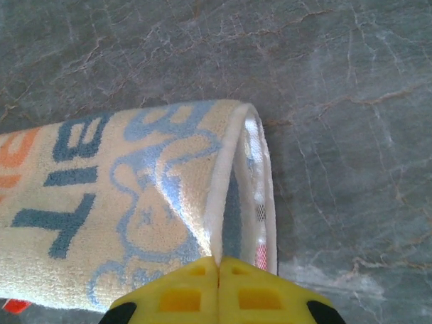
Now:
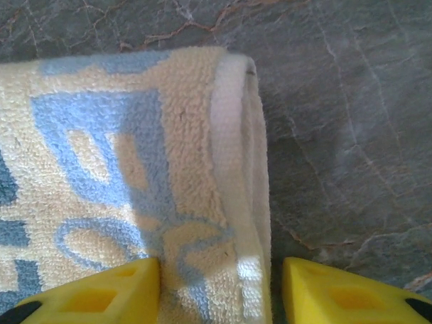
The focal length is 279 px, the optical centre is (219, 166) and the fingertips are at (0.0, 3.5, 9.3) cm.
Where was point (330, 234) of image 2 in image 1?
[299, 248]
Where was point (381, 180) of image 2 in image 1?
[326, 222]
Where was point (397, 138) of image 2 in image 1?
[334, 200]
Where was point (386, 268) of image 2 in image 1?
[327, 269]
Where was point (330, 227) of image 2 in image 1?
[298, 244]
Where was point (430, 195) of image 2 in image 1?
[350, 231]
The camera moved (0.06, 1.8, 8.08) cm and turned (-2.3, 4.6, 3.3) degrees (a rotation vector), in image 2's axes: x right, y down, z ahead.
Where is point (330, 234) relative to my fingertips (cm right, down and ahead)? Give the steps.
Match in image 1: (299, 248)
Lens distortion: small
Without the rotation = (299, 248) rotated by (2.3, -4.6, -3.3) degrees = (279, 231)
Parallax in x = 279 - 330 = -51 px
Pixels from centre = 279 - 219 = 60 px
Depth = (focal length · move right - pixels from centre · move ahead) / parallax = (279 · 0.06 - 60 · 8.08) / (-51) = (16.74 - 484.8) / (-51) = -468.06 / (-51) = 9.2 cm
Right of the camera = (x - centre x) · depth / focal length = (330 - 219) · 9.2 / 279 = 3.7 cm
Down from the camera = (y - centre y) · depth / focal length = (234 - 166) · 9.2 / 279 = 2.2 cm
Offset = (right, down, depth) - fingertips = (3.7, 2.2, 9.2) - (0.0, 3.5, 9.3) = (3.7, -1.3, -0.1) cm
Between the fingers? maybe
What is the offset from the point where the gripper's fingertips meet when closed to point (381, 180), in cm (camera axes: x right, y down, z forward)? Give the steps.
Match in image 1: (326, 222)
Lens distortion: small
Without the rotation = (326, 222) rotated by (2.3, -4.6, -3.3) degrees = (303, 204)
Parallax in x = 303 - 381 = -78 px
Pixels from centre = 303 - 219 = 84 px
Depth = (focal length · move right - pixels from centre · move ahead) / parallax = (279 · 0.06 - 84 · 8.08) / (-78) = (16.74 - 678.72) / (-78) = -661.98 / (-78) = 8.5 cm
Right of the camera = (x - centre x) · depth / focal length = (381 - 219) · 8.5 / 279 = 4.9 cm
Down from the camera = (y - centre y) · depth / focal length = (180 - 166) · 8.5 / 279 = 0.4 cm
Offset = (right, down, depth) - fingertips = (4.9, 0.4, 8.5) - (0.0, 3.5, 9.3) = (4.9, -3.1, -0.8) cm
Between the fingers? no
